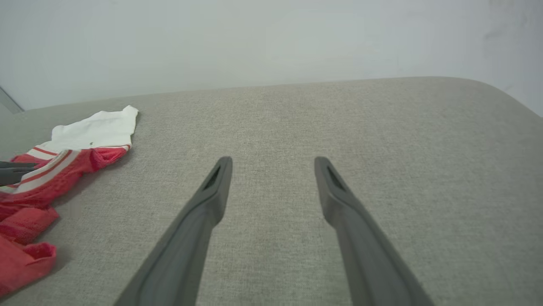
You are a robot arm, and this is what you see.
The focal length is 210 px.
* **the point at (225, 135) depth value:** 267 mm
* **the point at (279, 264) camera depth:** 154 mm
* **the point at (209, 183) distance from viewpoint:** 90 mm
* **distance camera to the point at (180, 179):** 220 mm
* **the point at (439, 112)/the point at (402, 144) farther from lens:** The point at (439, 112)
* **the point at (367, 58) camera range:** 490 mm
